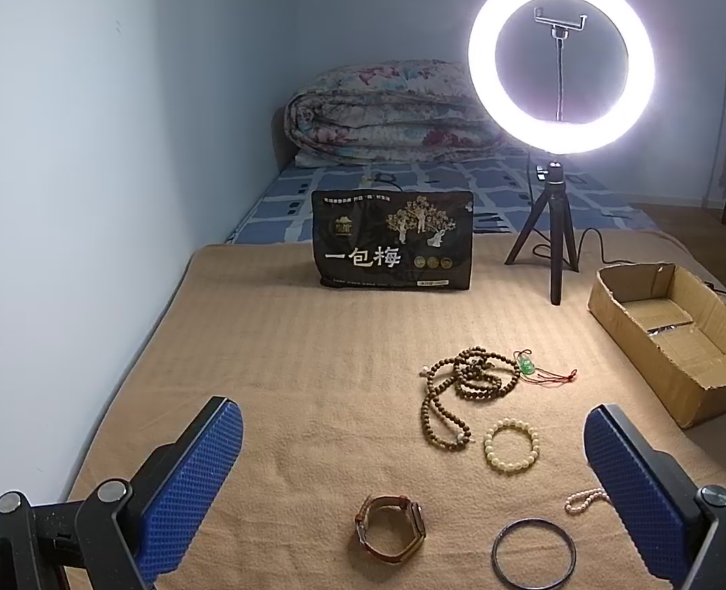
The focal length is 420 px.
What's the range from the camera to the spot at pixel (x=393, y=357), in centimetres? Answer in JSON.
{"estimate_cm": 50.3}
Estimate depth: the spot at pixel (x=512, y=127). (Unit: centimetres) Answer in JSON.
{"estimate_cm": 51.5}
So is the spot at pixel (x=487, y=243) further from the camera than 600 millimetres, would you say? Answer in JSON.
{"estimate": true}
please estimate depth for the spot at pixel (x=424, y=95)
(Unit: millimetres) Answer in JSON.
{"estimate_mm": 1168}
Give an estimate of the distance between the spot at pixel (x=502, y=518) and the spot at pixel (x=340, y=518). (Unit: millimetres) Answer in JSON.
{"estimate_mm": 139}
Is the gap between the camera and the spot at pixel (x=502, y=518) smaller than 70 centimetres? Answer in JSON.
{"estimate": true}
